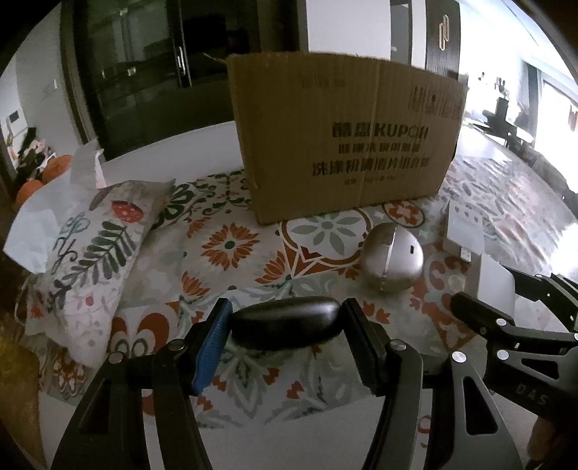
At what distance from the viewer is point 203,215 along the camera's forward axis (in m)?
0.231

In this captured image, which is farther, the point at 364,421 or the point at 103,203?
the point at 103,203

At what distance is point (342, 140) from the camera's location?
158mm

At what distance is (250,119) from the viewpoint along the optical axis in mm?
132

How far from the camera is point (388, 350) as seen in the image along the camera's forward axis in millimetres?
69

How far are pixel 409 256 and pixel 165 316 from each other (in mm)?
192

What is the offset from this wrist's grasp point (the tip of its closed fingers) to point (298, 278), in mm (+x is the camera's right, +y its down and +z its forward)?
(10, -9, 40)

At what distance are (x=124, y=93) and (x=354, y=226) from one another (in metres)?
1.646

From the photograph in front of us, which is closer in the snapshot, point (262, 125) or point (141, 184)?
point (262, 125)

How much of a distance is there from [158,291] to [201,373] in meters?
0.132

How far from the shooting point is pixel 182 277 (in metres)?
0.177

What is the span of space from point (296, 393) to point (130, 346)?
132 mm

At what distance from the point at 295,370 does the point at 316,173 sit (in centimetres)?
15.0

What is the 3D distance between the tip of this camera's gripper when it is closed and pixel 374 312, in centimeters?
6.7

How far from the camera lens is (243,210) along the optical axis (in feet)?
0.759

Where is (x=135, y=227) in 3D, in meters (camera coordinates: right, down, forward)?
(-0.147, -0.018, 0.180)

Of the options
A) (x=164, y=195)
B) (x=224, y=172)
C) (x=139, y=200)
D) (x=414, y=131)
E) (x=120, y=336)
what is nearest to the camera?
(x=120, y=336)

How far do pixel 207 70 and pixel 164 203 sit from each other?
1349 mm

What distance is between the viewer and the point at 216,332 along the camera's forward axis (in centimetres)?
8.7

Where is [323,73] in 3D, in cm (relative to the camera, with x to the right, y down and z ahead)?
(2.5, -11.5, 11.4)

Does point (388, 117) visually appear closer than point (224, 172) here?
Yes

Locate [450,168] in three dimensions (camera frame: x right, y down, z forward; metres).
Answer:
(0.289, -0.137, 0.297)

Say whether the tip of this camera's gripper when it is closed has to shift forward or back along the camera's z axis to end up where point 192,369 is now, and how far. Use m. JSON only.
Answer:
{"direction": "back", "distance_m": 0.068}

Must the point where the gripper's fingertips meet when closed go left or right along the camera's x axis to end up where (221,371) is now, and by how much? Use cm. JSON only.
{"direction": "left", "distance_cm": 4.2}

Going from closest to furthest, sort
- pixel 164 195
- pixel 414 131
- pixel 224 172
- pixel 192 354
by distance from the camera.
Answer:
1. pixel 192 354
2. pixel 414 131
3. pixel 164 195
4. pixel 224 172

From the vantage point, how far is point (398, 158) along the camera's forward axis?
0.593ft

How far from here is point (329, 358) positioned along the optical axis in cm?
12.8
